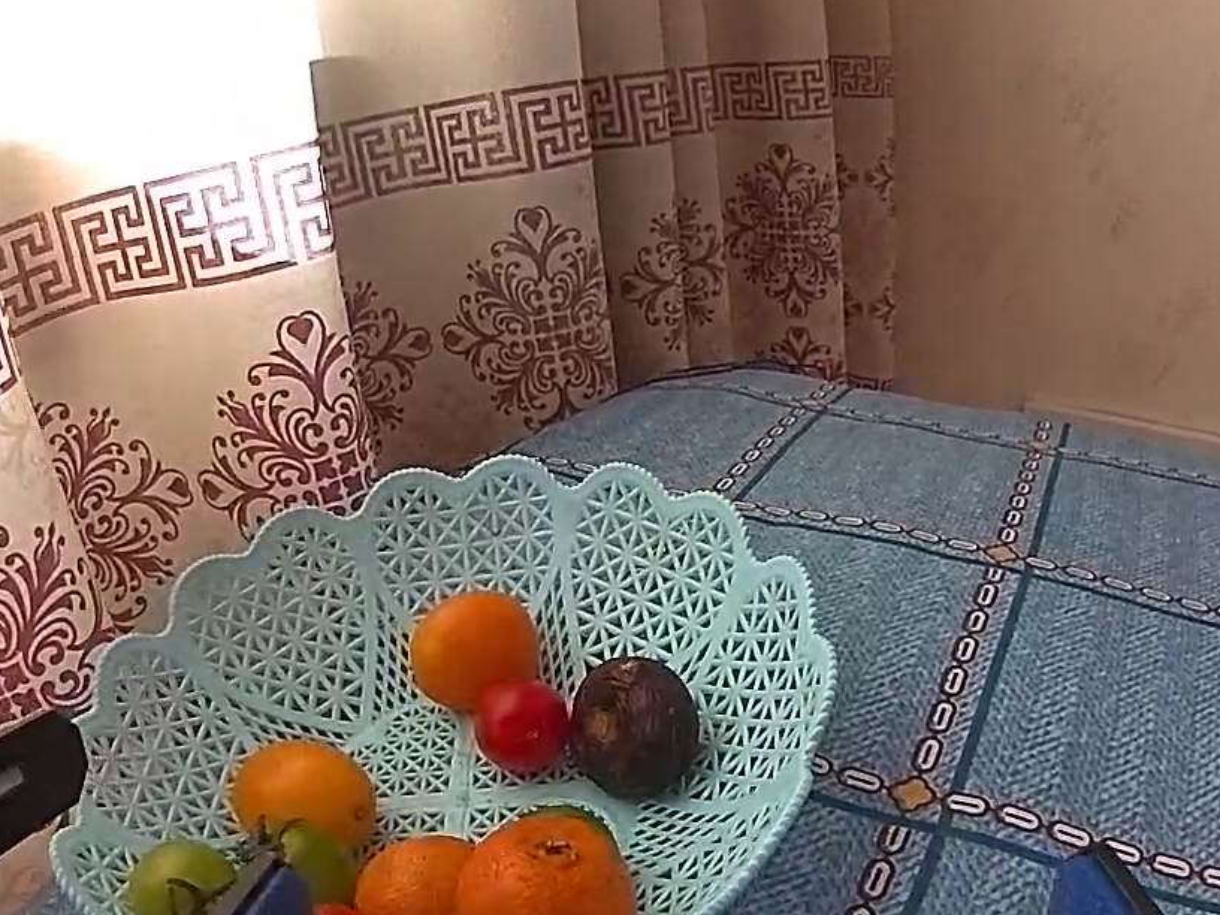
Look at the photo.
(1) If the image were mirrored left to right before planning, on which side, right or left, would the pale blue lattice basket at <287, 640> appear?
A: left
B: right
Solution: B
(2) In which direction, right or left, would the green tomato at <171, 890> travel across the frame if it were brought toward the middle?
A: right
B: left
Solution: A
(3) If someone who confuses left with right were asked to point at the object on the left here, which would they point at, the dark purple fruit at <636, 721> or the green tomato at <171, 890>?
A: the green tomato
B: the dark purple fruit
Solution: B
(4) If depth keying removed only the more distant of the green tomato at <171, 890> and the small red tomato at <521, 721>, would the small red tomato at <521, 721> disappear from the picture?
A: yes
B: no
Solution: A
